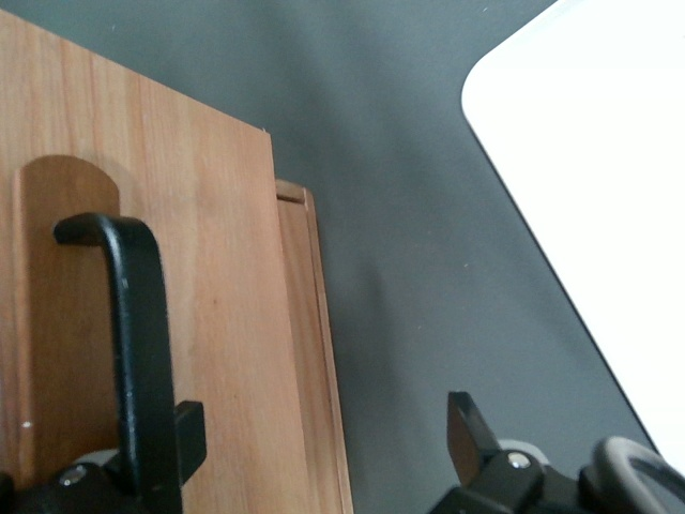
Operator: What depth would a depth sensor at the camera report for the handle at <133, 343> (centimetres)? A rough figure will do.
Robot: approx. 10 cm
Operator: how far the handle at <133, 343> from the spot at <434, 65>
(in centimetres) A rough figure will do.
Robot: approx. 33 cm
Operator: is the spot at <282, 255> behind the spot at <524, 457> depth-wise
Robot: yes
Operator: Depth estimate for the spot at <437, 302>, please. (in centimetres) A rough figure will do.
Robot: approx. 34 cm
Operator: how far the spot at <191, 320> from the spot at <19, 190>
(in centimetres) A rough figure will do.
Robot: approx. 7 cm
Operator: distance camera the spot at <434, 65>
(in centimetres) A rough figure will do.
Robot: approx. 34 cm
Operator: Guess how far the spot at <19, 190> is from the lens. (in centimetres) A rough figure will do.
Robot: approx. 13 cm
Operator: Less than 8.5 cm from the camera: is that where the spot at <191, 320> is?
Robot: no
